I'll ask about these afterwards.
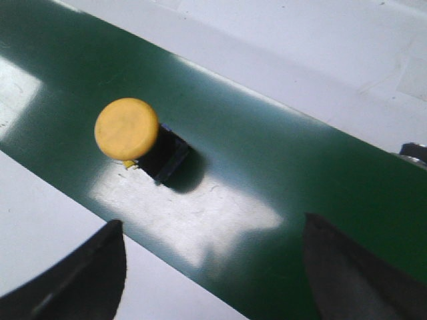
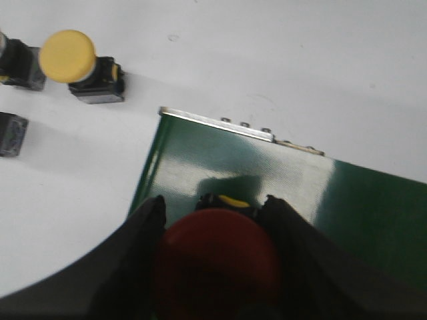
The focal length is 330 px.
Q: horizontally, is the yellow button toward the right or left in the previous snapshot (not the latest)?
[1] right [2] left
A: [2]
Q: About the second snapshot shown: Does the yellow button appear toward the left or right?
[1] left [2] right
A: [1]
